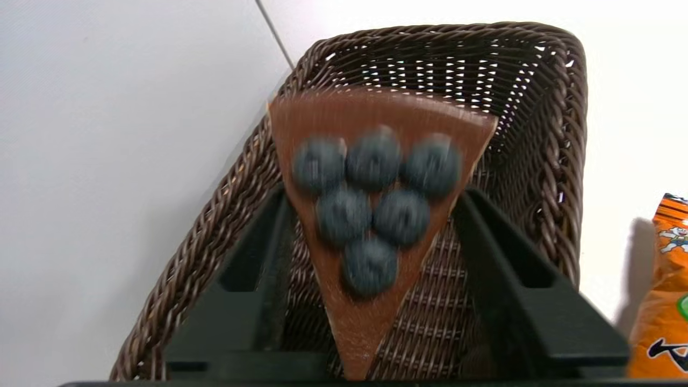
Give me the depth of the surface at (167, 309). In cm, please. Answer in JSON.
Answer: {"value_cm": 21.3}
How much more distant from the viewpoint is the surface at (319, 16) than the surface at (652, 132)? In cm, please. Answer in JSON.
Answer: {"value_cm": 12.7}
In this image, is the surface at (669, 65) over 70 centimeters away from the camera? Answer in JSON.
Answer: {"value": false}
Please tell me the depth of the surface at (76, 220) as seen from the camera. In cm, please. Answer in JSON.
Answer: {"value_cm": 27.2}
Checking: how far is the surface at (133, 64) from my camera right now? In cm, please. Answer in JSON.
Answer: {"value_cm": 28.4}
